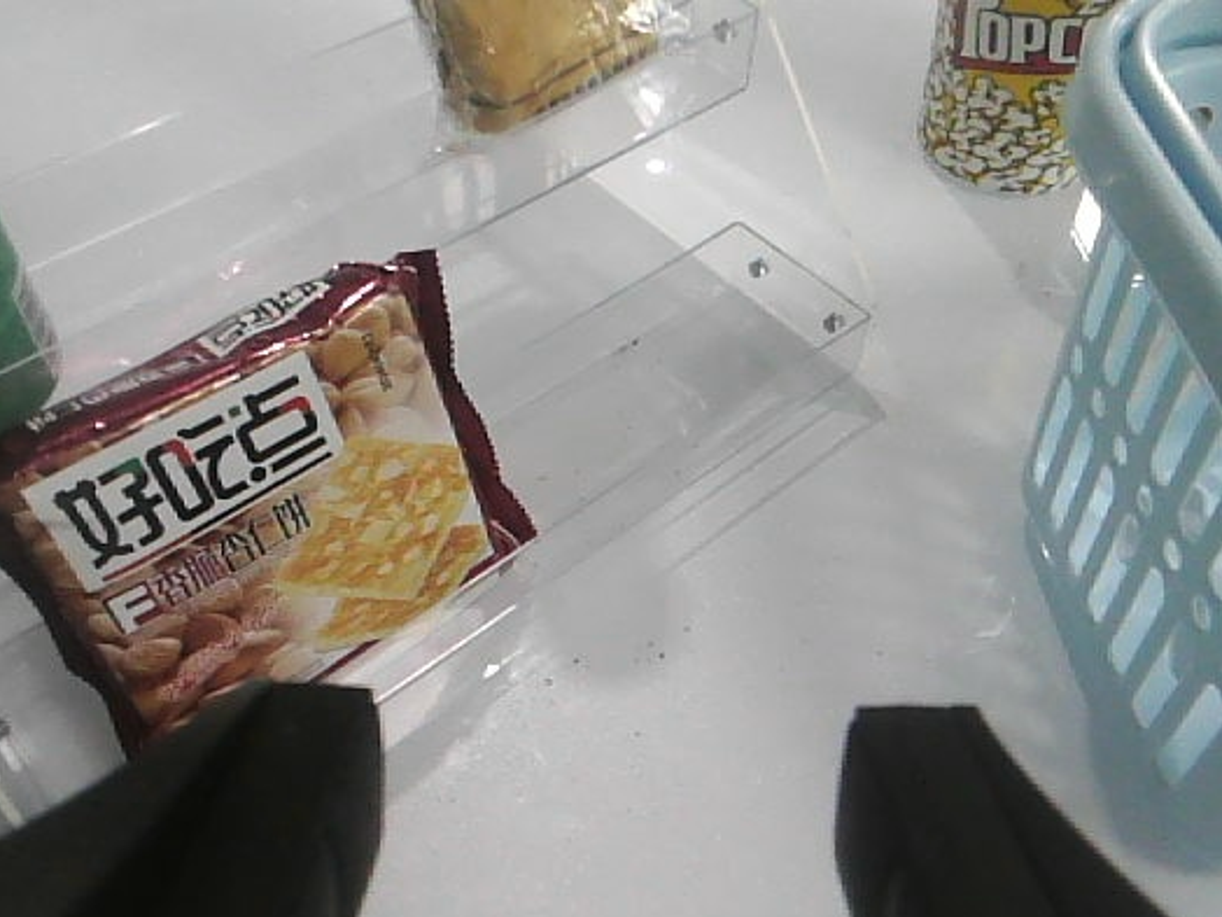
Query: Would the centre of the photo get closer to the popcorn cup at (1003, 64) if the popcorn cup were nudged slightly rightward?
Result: no
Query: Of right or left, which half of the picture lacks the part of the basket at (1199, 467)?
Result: left
